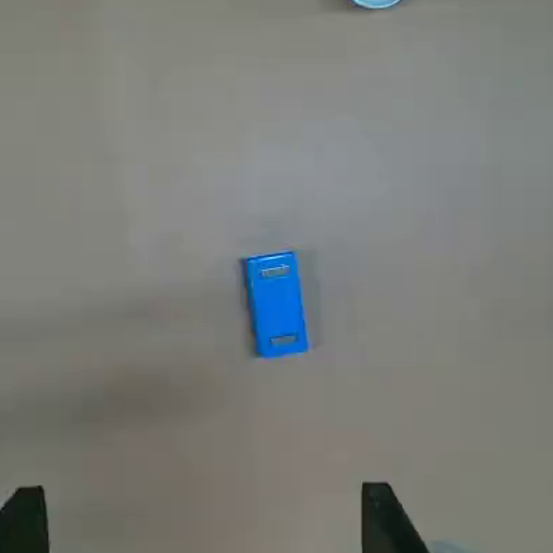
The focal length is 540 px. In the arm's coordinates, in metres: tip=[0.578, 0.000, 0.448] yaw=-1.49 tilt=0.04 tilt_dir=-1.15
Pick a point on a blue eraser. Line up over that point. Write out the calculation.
Blue eraser: pixel (271, 273)
Spot straight below the gripper: (215, 309)
Error right in the picture ≈ 0.059 m
Error up in the picture ≈ 0.041 m
Picture right, in the arm's axes = (cos(yaw), sin(yaw)) = (cos(-1.49), sin(-1.49)) = (0.081, -0.997)
Picture up, in the arm's axes = (-sin(yaw), cos(yaw)) = (0.997, 0.081)
Move = error right · picture right + error up · picture up = 0.059 · (0.081, -0.997) + 0.041 · (0.997, 0.081) = (0.046, -0.056) m
New position = tip + move = (0.578, 0.000) + (0.046, -0.056) = (0.624, -0.056) m
Distance to move = √(0.046² + (-0.056)²) = 0.072 m
Lined up before moving (within 0.02 m)? 0.072 ≥ 0.02, so no
